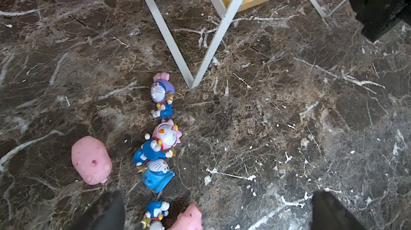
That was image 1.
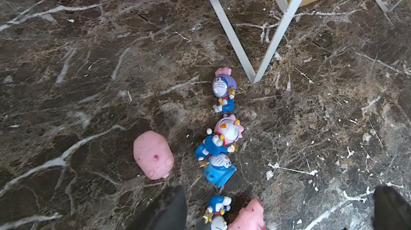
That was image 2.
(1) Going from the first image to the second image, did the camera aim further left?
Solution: Yes.
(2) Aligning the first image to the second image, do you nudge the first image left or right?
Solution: Right.
